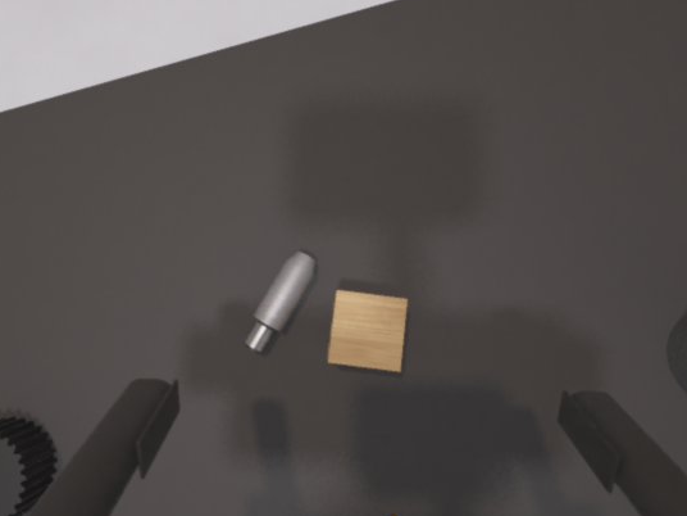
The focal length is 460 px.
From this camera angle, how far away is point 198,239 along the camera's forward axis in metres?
0.229

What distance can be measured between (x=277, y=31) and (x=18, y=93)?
0.141 metres

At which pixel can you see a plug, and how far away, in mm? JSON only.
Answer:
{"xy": [280, 301], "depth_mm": 212}

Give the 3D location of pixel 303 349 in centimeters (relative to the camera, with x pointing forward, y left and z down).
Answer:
(22.5, 2.0, 4.5)

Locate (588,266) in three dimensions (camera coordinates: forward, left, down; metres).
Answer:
(0.237, -0.124, 0.004)

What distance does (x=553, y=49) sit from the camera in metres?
0.252

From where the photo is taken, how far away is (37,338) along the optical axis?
219mm

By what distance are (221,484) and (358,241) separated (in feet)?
0.432

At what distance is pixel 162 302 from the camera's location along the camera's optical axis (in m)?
0.224

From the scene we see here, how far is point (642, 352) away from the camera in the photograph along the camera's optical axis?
23.2cm

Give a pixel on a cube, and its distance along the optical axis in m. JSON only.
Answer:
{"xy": [367, 330], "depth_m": 0.197}

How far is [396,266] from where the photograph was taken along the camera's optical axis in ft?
0.761

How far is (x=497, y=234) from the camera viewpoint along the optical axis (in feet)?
0.776

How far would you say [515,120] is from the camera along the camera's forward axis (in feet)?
0.805

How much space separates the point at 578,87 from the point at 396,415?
19.7 cm

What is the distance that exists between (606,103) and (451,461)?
0.662ft
